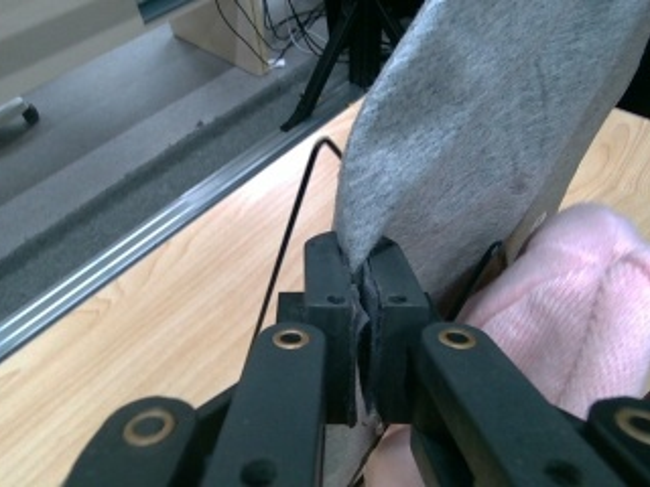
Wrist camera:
Prompt: How far away from the viewer does the surface at x=500, y=384 sit? In inches, please.
Response: 2.5 inches

Prompt: How far away from the viewer does the surface at x=106, y=226 sit? In inches, please.
Response: 47.2 inches

Prompt: How far away from the viewer does the surface at x=114, y=138 sit? In inches, please.
Response: 56.1 inches

Prompt: How far away from the viewer does the surface at x=254, y=274 sit? In inches, please.
Response: 14.7 inches

Prompt: How far away from the viewer does the surface at x=122, y=238 sit? In inches, please.
Response: 46.1 inches

